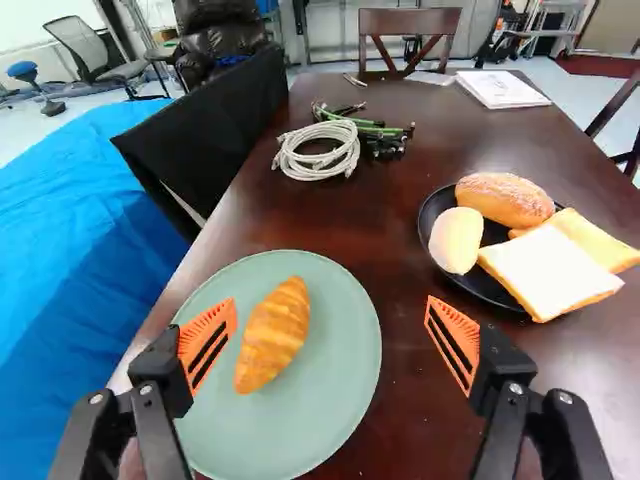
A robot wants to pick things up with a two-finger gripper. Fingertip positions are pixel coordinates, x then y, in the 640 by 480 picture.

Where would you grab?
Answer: [[272, 152], [302, 151]]

